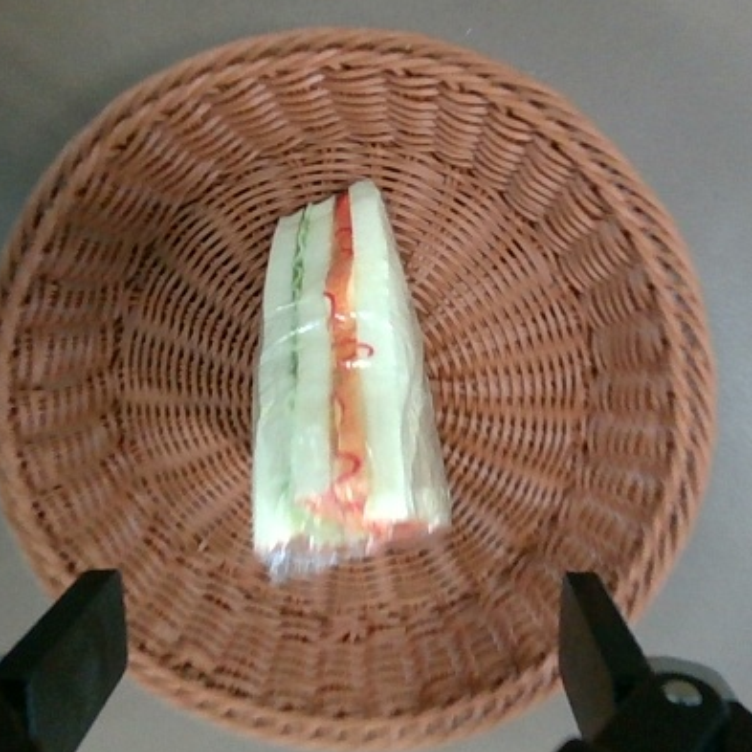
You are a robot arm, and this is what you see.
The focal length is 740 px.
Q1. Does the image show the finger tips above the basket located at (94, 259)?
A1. No.

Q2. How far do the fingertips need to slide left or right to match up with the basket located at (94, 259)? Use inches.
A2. Should be 4.6 in to the left.

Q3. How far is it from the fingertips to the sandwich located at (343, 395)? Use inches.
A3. I estimate 3.1 in.

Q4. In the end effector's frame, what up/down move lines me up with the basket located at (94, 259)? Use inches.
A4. Move 2.5 in up.

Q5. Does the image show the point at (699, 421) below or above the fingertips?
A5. In the image, the point at (699, 421) is above the fingertips.

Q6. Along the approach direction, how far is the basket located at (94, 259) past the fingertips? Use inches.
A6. About 6.2 in along the axis.

